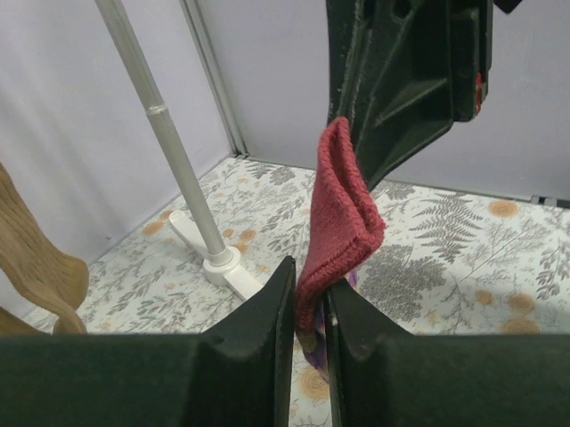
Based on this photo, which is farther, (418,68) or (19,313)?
(19,313)

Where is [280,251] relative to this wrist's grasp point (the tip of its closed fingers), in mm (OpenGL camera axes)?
(-15, -38, -440)

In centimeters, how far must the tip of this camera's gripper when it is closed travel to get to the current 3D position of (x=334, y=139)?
4.9

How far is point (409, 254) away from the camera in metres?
0.516

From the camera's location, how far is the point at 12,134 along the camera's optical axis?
1.927 ft

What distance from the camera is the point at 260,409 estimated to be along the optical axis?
0.058 meters

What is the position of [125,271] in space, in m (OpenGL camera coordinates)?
(-0.259, -0.095, -0.645)

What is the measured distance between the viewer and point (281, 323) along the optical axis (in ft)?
0.295

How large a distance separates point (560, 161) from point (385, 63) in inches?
22.24

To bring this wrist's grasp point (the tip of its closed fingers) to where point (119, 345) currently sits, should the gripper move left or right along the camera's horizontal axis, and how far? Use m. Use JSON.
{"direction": "left", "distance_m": 0.025}

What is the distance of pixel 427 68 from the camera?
0.560ft

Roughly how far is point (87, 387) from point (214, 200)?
2.411 feet

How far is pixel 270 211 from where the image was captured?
2.235ft

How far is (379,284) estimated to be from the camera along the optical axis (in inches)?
19.26

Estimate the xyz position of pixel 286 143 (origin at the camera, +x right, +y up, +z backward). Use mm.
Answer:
(5, 157, -865)

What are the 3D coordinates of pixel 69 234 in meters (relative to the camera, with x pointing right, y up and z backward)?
(-0.363, -0.036, -0.677)

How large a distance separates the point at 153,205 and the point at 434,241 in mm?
548

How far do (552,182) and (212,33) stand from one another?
0.696 meters

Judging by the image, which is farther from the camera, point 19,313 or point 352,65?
point 19,313

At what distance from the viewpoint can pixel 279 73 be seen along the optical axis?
0.764 metres

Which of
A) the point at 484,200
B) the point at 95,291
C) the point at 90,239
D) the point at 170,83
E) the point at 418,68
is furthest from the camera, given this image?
the point at 170,83

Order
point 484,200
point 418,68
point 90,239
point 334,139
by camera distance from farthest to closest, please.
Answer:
point 90,239 > point 484,200 > point 418,68 > point 334,139

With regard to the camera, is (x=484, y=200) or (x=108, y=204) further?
(x=108, y=204)

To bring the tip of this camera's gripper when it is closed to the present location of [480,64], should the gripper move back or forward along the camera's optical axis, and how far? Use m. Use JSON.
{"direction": "forward", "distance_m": 0.024}

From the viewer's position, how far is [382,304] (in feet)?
1.518

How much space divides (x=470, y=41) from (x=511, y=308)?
1.175 ft

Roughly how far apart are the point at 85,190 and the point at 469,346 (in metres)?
0.745
